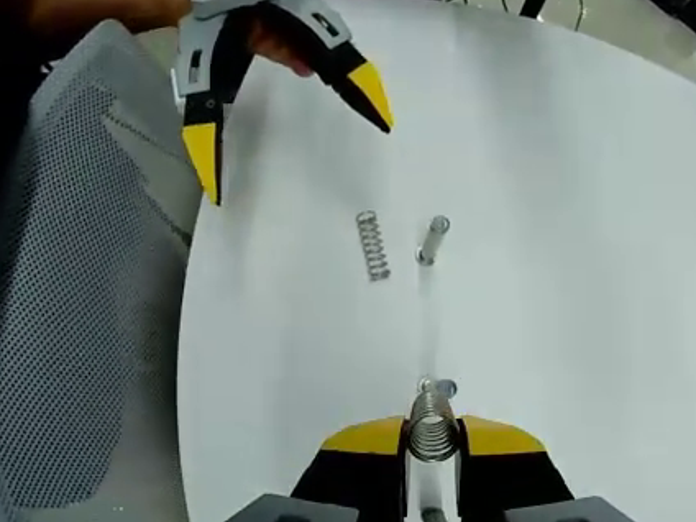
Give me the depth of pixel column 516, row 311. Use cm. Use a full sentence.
Pixel column 516, row 311 appears at a camera distance of 24.2 centimetres.

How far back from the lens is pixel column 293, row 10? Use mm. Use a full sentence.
Pixel column 293, row 10 lies at roughly 181 millimetres from the camera.

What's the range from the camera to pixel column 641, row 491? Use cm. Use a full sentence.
The distance from the camera to pixel column 641, row 491 is 17.0 centimetres.

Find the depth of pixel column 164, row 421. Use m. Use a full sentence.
The distance between the lens and pixel column 164, row 421 is 0.243 metres.

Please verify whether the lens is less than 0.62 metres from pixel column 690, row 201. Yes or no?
yes

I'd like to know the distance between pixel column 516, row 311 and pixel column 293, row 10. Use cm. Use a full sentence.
A straight line from pixel column 516, row 311 to pixel column 293, row 10 would be 26.9 centimetres long.

